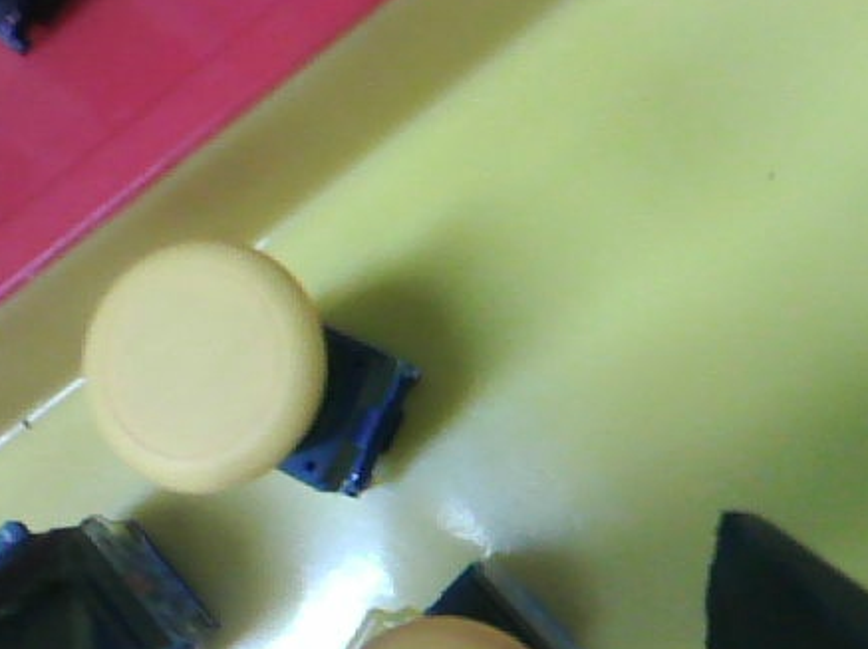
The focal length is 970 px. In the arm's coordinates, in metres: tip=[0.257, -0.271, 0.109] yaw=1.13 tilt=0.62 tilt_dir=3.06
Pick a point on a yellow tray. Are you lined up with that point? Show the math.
Yellow tray: at (720, 215)
Going straight down, the gripper lands at: (490, 580)
Error right in the image ≈ 0.047 m
Error up in the image ≈ 0.073 m
Image right, in the arm's axes = (cos(yaw), sin(yaw)) = (cos(1.13), sin(1.13)) = (0.427, 0.904)
Image up, in the arm's axes = (-sin(yaw), cos(yaw)) = (-0.904, 0.427)
Move = error right × image right + error up × image up = 0.047 × (0.427, 0.904) + 0.073 × (-0.904, 0.427) = (-0.046, 0.074) m
Target = tip + move = (0.257, -0.271) + (-0.046, 0.074) = (0.211, -0.197) m
Distance to move = √((-0.046)² + 0.074²) = 0.087 m
Lined up (within 0.02 m)? 0.087 ≥ 0.02, so no
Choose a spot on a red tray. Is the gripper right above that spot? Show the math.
Red tray: at (62, 80)
Going straight down, the gripper lands at: (490, 580)
Error right in the image ≈ -0.106 m
Error up in the image ≈ 0.124 m
Image right, in the arm's axes = (cos(yaw), sin(yaw)) = (cos(1.13), sin(1.13)) = (0.427, 0.904)
Image up, in the arm's axes = (-sin(yaw), cos(yaw)) = (-0.904, 0.427)
Move = error right × image right + error up × image up = -0.106 × (0.427, 0.904) + 0.124 × (-0.904, 0.427) = (-0.157, -0.043) m
Target = tip + move = (0.257, -0.271) + (-0.157, -0.043) = (0.100, -0.314) m
Distance to move = √((-0.157)² + (-0.043)²) = 0.163 m
Lined up (within 0.02 m)? 0.163 ≥ 0.02, so no
